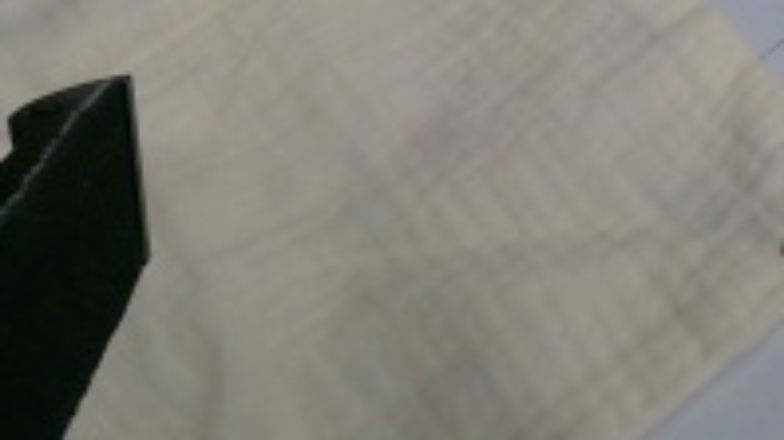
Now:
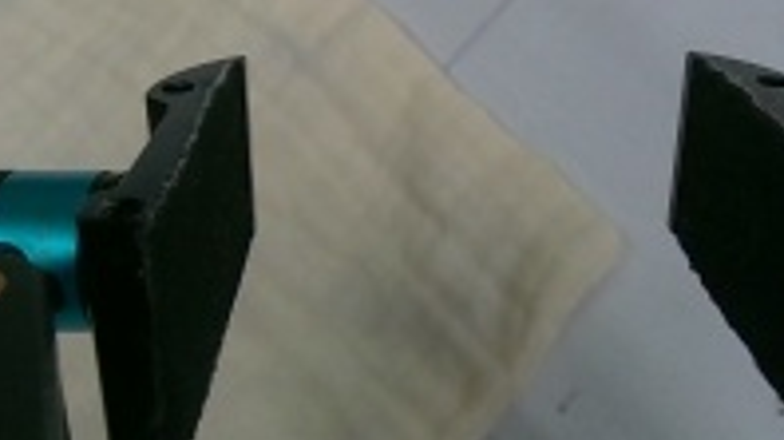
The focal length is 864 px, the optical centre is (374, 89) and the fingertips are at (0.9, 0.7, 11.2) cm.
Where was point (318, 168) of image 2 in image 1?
[666, 115]
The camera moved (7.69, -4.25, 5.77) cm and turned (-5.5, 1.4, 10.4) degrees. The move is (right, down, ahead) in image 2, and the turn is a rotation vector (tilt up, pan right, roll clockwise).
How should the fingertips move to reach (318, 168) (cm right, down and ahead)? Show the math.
Same point in image 1: (666, 115)
Lens distortion: small
Without the rotation = (666, 115) rotated by (5.5, -1.4, -10.4) degrees = (636, -19)
Parallax in x = 636 − 318 = 318 px
Pixels from centre = 636 − 374 = 262 px
Depth = (focal length × move right − pixels from centre × move ahead) ÷ parallax = (864 × 7.69 − 262 × 5.77) ÷ 318 = (6644.16 − 1511.74) ÷ 318 = 5132.42 ÷ 318 = 16.1 cm
Right of the camera = (x − centre x) × depth ÷ focal length = (318 − 374) × 16.1 ÷ 864 = -1.0 cm
Down from the camera = (y − centre y) × depth ÷ focal length = (168 − 89) × 16.1 ÷ 864 = 1.5 cm
Offset = (right, down, depth) − fingertips = (-1.0, 1.5, 16.1) − (0.9, 0.7, 11.2) = (-1.9, 0.8, 4.9) cm
If I closed now, would that point be between the fingertips? no
